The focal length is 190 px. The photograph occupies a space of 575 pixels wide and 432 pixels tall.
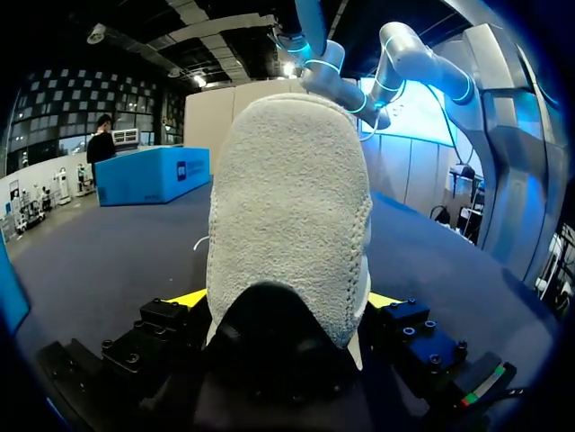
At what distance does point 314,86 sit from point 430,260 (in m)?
0.488

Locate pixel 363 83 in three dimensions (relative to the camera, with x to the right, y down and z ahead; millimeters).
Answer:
(845, -1492, 1545)

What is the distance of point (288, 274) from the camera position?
0.189 feet

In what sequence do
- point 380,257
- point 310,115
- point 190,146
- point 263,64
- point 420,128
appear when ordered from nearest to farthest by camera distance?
point 310,115 < point 380,257 < point 420,128 < point 190,146 < point 263,64

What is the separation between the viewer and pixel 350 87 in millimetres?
459

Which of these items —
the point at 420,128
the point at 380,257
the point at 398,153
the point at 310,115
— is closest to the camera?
the point at 310,115

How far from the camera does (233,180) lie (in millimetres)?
65

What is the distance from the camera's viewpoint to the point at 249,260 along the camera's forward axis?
6.0 centimetres

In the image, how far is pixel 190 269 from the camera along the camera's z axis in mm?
171

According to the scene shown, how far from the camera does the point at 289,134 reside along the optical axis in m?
0.060

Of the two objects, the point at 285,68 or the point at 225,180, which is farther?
the point at 285,68

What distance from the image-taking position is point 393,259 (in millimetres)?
199

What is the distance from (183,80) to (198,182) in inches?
256.03

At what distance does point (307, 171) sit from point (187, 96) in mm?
3117

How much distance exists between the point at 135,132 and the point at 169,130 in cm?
322.9

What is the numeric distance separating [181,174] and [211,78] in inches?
244.98

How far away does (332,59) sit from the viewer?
0.348 metres

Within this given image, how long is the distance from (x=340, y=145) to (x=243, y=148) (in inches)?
1.34

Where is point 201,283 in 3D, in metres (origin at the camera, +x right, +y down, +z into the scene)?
(-0.076, 0.057, 0.153)

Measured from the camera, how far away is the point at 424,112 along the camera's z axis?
1.234 metres

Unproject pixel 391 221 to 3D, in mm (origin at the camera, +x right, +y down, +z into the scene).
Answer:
(206, 3, 332)

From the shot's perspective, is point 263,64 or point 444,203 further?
point 263,64

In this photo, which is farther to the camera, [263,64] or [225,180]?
[263,64]
